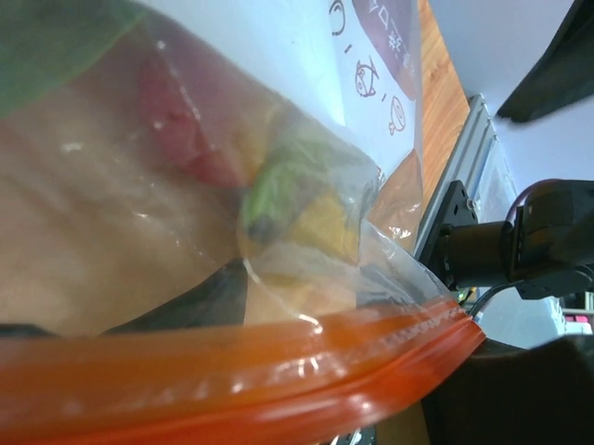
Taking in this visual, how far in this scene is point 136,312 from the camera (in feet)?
0.515

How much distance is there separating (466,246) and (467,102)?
0.266 metres

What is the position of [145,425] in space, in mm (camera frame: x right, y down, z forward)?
(-27, 34, 61)

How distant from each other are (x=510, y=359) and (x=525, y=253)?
0.293 m

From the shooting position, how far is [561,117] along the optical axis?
521 mm

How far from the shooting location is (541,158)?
57.4 centimetres

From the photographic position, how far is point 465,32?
499 mm

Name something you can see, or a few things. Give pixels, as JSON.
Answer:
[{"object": "zipper strip", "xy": [232, 371]}]

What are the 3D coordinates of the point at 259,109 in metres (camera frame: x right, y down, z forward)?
(-0.025, -0.068, 0.212)

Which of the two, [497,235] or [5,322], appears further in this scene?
[497,235]

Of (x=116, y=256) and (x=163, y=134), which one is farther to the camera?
(x=163, y=134)

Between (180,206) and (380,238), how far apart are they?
171 mm

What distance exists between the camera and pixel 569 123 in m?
0.521

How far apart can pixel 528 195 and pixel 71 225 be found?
0.345m

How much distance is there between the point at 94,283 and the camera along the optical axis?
0.479 ft

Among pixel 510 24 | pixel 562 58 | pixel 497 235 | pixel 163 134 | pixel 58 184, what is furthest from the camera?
pixel 510 24

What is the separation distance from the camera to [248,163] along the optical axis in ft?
0.675

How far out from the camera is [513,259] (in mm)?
300
